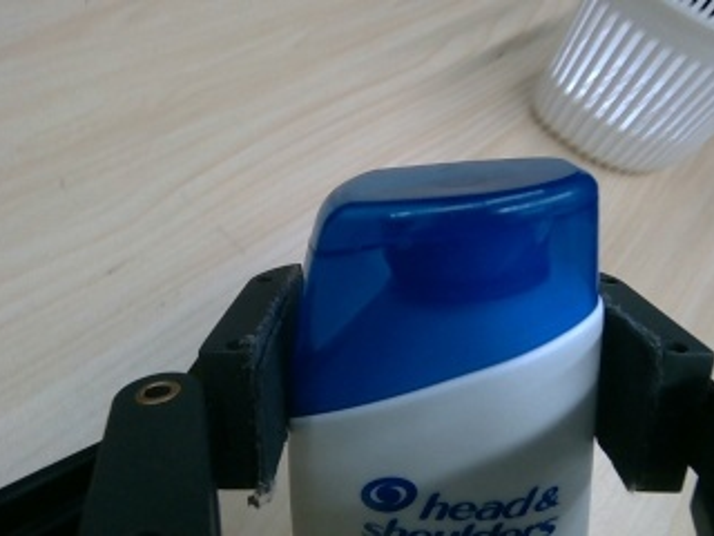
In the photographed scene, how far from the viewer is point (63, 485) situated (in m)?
0.065

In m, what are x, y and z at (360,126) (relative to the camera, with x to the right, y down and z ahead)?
(0.002, -0.083, 0.284)

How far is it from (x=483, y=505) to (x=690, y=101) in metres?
0.276

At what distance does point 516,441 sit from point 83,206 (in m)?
0.218

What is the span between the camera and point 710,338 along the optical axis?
0.250 meters

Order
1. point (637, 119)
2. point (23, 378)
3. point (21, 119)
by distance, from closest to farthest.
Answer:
point (23, 378) < point (21, 119) < point (637, 119)

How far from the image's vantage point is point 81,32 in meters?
0.281

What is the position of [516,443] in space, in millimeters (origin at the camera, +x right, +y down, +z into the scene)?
(25, 27, 73)

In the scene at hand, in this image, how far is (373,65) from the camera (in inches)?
12.41

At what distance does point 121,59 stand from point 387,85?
0.502 feet

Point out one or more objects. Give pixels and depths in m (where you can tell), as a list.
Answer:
- shampoo bottle (440, 445): 0.073 m
- translucent blue cap (451, 269)

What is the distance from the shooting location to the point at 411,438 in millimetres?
74

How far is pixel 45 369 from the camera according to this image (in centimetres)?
18.7

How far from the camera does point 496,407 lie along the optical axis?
0.236 feet

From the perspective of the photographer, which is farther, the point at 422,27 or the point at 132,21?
the point at 422,27

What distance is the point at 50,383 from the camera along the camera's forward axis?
184mm

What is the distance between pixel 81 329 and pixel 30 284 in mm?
30

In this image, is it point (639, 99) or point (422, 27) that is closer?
point (639, 99)
